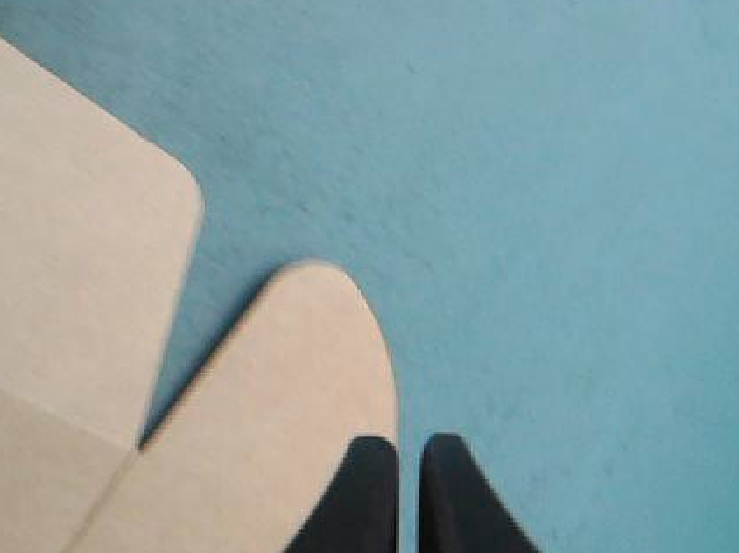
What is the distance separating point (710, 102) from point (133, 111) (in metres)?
0.277

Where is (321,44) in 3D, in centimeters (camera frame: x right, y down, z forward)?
(-1.9, -9.3, 34.7)

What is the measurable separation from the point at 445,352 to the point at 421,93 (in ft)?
0.364

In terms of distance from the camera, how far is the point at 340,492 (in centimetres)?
10.0

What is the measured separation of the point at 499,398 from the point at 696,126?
6.65 inches

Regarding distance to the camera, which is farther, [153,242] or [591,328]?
[591,328]

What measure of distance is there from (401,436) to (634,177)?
0.548 ft

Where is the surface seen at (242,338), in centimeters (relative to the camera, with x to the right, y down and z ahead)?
(-4.8, 2.3, 32.7)

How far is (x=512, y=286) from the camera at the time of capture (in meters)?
0.383

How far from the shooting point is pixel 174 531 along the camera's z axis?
1.016ft

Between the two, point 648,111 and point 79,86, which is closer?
point 79,86

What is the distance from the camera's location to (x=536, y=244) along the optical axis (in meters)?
0.388

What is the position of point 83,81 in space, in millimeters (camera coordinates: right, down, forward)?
(-101, -69, 309)

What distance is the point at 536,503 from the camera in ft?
1.267

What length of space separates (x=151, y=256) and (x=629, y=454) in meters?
0.241

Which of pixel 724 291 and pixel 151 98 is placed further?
pixel 724 291

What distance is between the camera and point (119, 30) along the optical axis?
0.314 m

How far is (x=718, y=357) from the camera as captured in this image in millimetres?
427

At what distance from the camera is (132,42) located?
1.037ft

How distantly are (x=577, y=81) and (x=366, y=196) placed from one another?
0.119 meters

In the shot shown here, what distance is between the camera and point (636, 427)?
1.337ft
